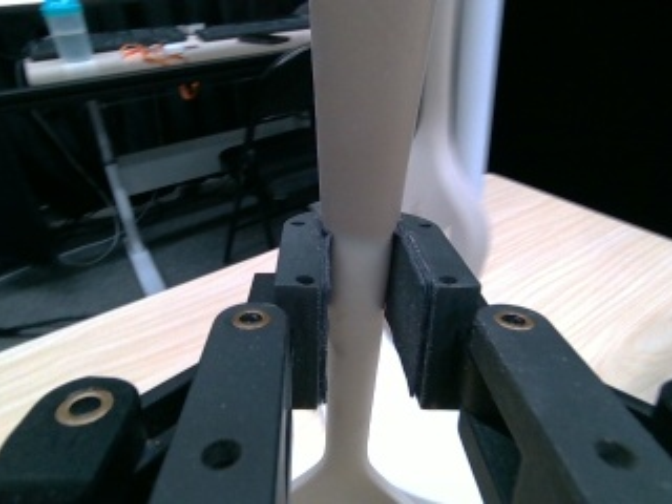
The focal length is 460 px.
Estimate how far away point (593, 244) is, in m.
0.541
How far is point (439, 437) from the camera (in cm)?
32.3
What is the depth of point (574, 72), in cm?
131.5
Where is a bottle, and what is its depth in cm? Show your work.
Position in the image: (70, 30)
Opposite edges: (50, 34), (85, 25)
Apparent span = sqrt((85 - 50)**2 + (34 - 25)**2) = 36 px
Actual span ~ 8.6 cm
Depth = focal length * actual span / apparent span = 460 * 8.6 / 36 = 109.9 cm
